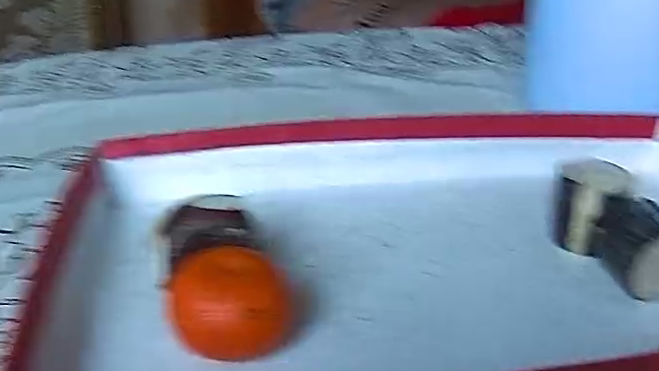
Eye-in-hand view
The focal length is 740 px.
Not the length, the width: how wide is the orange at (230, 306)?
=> around 4.2 centimeters
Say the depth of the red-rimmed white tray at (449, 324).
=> around 27.4 centimeters
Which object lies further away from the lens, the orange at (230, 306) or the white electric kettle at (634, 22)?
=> the white electric kettle
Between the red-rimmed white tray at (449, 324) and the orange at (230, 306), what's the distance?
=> around 8.7 centimeters
